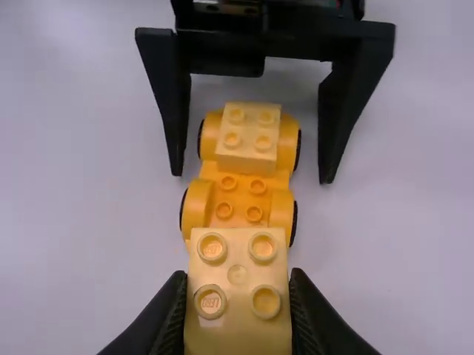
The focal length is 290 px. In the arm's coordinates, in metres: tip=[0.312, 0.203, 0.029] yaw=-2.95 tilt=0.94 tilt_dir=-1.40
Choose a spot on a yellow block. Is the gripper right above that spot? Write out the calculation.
Yellow block: at (238, 306)
Going straight down, the gripper lands at: (240, 287)
Gap right in the image ~ -0.001 m
Gap up in the image ~ -0.006 m
Image right, in the arm's axes = (cos(yaw), sin(yaw)) = (cos(-2.95), sin(-2.95)) = (-0.982, -0.190)
Image up, in the arm's axes = (-sin(yaw), cos(yaw)) = (0.190, -0.982)
Move = gap right * image right + gap up * image up = -0.001 * (-0.982, -0.190) + (-0.006) * (0.190, -0.982) = (0.000, 0.006) m
New position = tip + move = (0.312, 0.203) + (0.000, 0.006) = (0.312, 0.209) m
Distance to move = sqrt(0.000**2 + 0.006**2) = 0.006 m
Lined up (within 0.02 m)? 0.006 < 0.02, so yes
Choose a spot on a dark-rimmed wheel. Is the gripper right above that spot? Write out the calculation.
Dark-rimmed wheel: at (295, 205)
Going straight down, the gripper lands at: (240, 287)
Gap right in the image ~ 0.030 m
Gap up in the image ~ 0.047 m
Image right, in the arm's axes = (cos(yaw), sin(yaw)) = (cos(-2.95), sin(-2.95)) = (-0.982, -0.190)
Image up, in the arm's axes = (-sin(yaw), cos(yaw)) = (0.190, -0.982)
Move = gap right * image right + gap up * image up = 0.030 * (-0.982, -0.190) + 0.047 * (0.190, -0.982) = (-0.021, -0.052) m
New position = tip + move = (0.312, 0.203) + (-0.021, -0.052) = (0.291, 0.151) m
Distance to move = sqrt((-0.021)**2 + (-0.052)**2) = 0.056 m
Lined up (within 0.02 m)? 0.056 >= 0.02, so no
